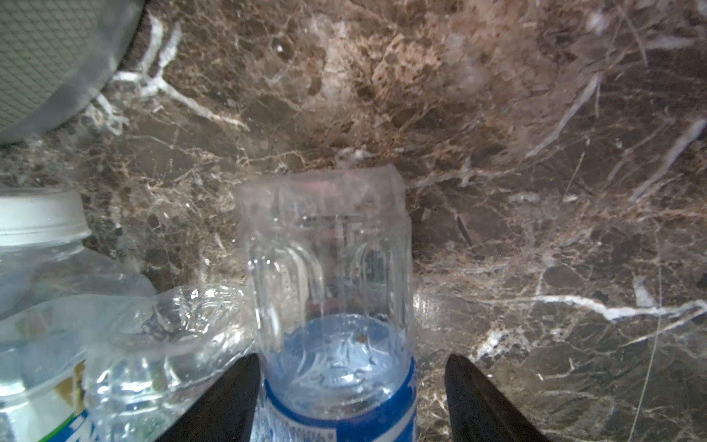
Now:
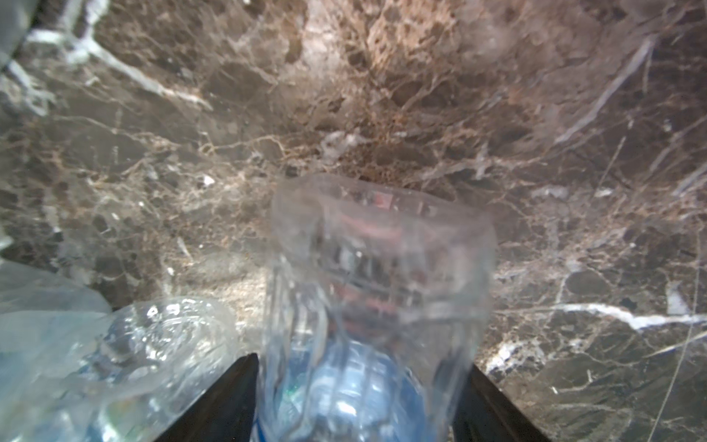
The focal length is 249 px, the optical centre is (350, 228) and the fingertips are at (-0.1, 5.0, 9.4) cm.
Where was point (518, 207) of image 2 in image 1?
[498, 210]
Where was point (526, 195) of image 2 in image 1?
[504, 199]
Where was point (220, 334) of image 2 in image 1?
[246, 318]
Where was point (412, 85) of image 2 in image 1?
[407, 111]
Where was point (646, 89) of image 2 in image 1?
[598, 114]
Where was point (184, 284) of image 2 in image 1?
[217, 273]
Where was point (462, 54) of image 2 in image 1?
[447, 88]
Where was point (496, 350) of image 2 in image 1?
[485, 337]
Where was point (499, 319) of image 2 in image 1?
[486, 309]
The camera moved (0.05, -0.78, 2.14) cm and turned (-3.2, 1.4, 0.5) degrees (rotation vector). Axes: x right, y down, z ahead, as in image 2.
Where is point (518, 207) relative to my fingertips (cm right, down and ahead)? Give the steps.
Match in image 1: (498, 210)
Lens distortion: small
With the camera's turn undone = (498, 210) rotated by (3.2, -1.4, -0.5) degrees = (490, 195)
Shift in x = 490 - 518 = -28 px
Pixels from centre = 490 - 350 = 140 px
Depth = (focal length * move right - pixels from centre * move ahead) / shift = (249 * 0.05 - 140 * 2.14) / (-28) = (12.45 - 299.6) / (-28) = -287.15 / (-28) = 10.3 cm
Right of the camera = (x - centre x) * depth / focal length = (518 - 350) * 10.3 / 249 = 6.9 cm
Down from the camera = (y - centre y) * depth / focal length = (207 - 228) * 10.3 / 249 = -0.9 cm
From the fingertips = (right, down, depth) - fingertips = (6.9, -0.9, 10.3) - (-0.1, 5.0, 9.4) = (7.0, -5.9, 0.9) cm
Is that point where the fingertips would close? no
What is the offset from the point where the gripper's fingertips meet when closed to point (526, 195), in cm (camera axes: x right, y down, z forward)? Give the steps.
Match in image 1: (504, 199)
Lens distortion: small
With the camera's turn undone = (504, 199) rotated by (3.2, -1.4, -0.5) degrees = (497, 184)
Shift in x = 497 - 526 = -29 px
Pixels from centre = 497 - 350 = 147 px
Depth = (focal length * move right - pixels from centre * move ahead) / shift = (249 * 0.05 - 147 * 2.14) / (-29) = (12.45 - 314.58) / (-29) = -302.13 / (-29) = 10.4 cm
Right of the camera = (x - centre x) * depth / focal length = (526 - 350) * 10.4 / 249 = 7.4 cm
Down from the camera = (y - centre y) * depth / focal length = (195 - 228) * 10.4 / 249 = -1.4 cm
From the fingertips = (right, down, depth) - fingertips = (7.4, -1.4, 10.4) - (-0.1, 5.0, 9.4) = (7.5, -6.4, 1.0) cm
Is that point where the fingertips would close? no
